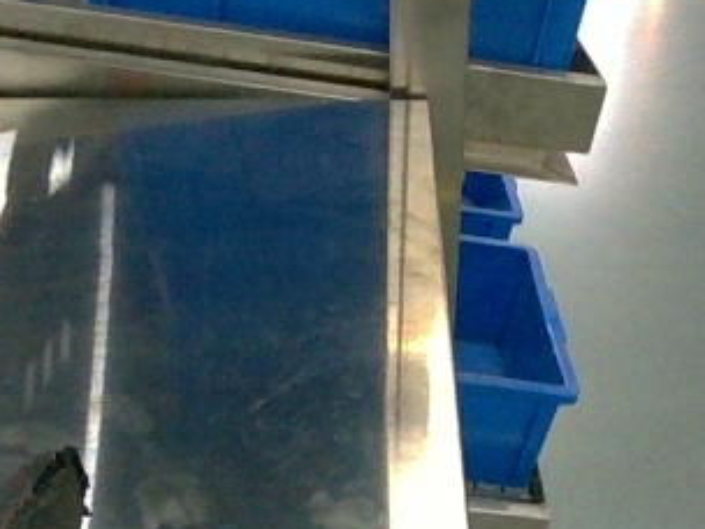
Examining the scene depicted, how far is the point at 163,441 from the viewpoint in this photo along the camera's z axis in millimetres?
414

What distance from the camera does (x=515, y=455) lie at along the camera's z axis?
1142mm

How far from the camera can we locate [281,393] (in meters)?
0.443

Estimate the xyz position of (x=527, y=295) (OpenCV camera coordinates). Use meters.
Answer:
(0.249, 0.045, 1.310)

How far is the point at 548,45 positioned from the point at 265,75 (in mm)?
260

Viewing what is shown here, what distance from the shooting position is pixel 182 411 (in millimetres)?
431

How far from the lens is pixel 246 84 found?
792 mm

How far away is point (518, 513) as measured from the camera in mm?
1108

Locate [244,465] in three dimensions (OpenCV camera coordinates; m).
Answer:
(-0.047, 0.087, 0.400)

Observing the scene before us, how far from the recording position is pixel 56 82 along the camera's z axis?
0.796 meters

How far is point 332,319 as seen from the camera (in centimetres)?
49.9

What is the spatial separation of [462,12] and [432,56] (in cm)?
4.3

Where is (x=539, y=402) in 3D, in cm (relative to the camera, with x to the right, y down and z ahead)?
(22.2, 16.5, 109.0)

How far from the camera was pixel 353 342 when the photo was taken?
0.479 m
